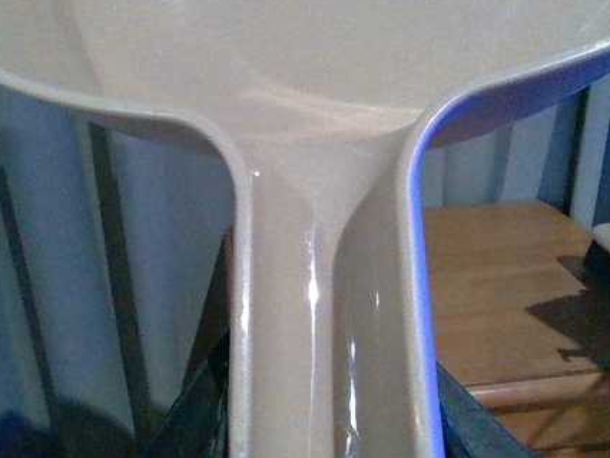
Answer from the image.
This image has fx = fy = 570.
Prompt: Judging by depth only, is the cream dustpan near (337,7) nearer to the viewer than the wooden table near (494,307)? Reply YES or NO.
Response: YES

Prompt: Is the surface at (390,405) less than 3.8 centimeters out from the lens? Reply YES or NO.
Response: NO

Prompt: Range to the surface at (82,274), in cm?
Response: From the viewpoint of this photo, the surface at (82,274) is 74.9 centimeters away.

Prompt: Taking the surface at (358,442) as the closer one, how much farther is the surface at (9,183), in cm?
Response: The distance from the camera to the surface at (9,183) exceeds that to the surface at (358,442) by 60.7 centimeters.

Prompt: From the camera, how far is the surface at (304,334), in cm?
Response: The distance between the lens and the surface at (304,334) is 9.1 centimeters.

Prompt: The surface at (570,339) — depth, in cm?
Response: The camera sees the surface at (570,339) at a depth of 57.0 centimeters.

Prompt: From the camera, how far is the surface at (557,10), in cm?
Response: The camera is separated from the surface at (557,10) by 16.3 centimeters.

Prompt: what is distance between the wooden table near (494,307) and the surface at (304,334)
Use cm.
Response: Measured point to point, the wooden table near (494,307) and the surface at (304,334) are 58.0 centimeters apart.

